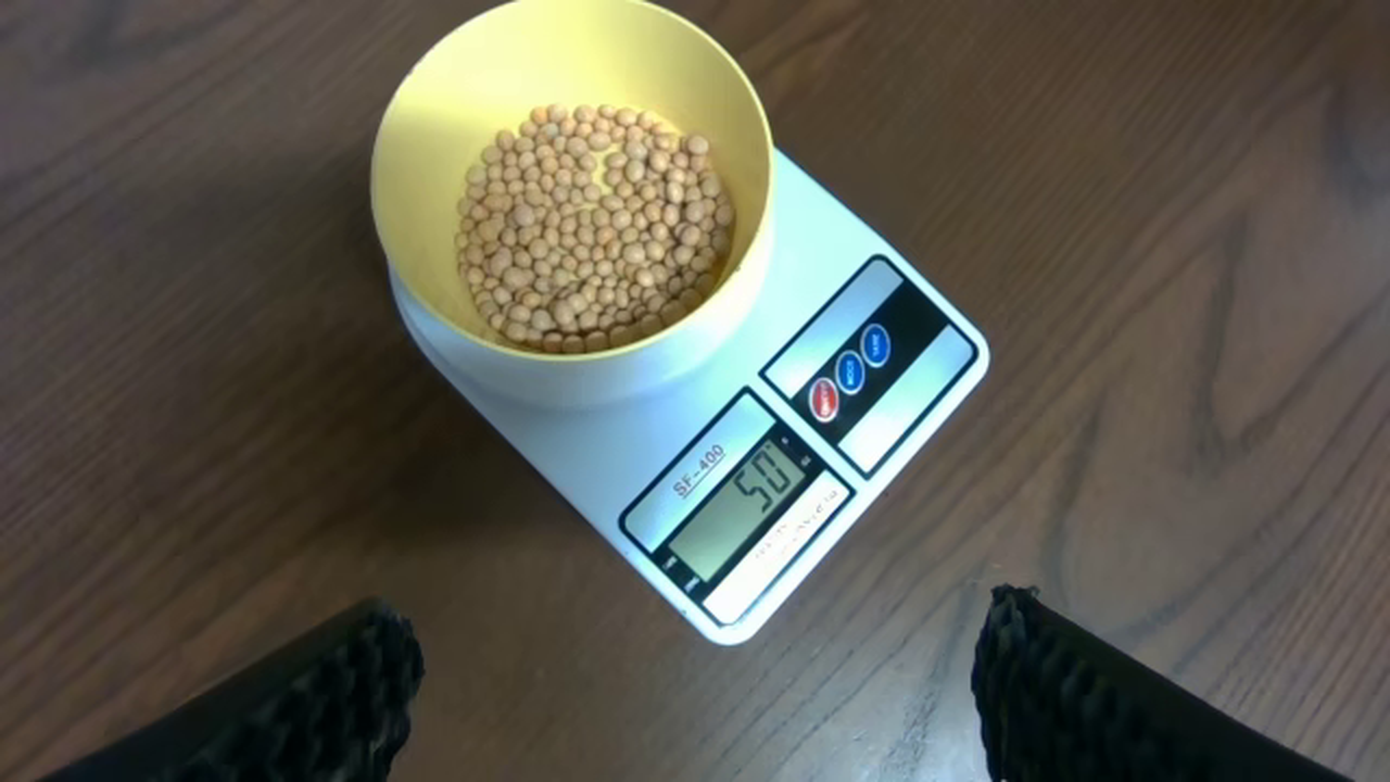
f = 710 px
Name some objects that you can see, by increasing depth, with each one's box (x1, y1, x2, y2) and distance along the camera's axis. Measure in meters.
- yellow bowl: [371, 0, 773, 363]; 0.235 m
- white digital kitchen scale: [393, 152, 988, 643]; 0.252 m

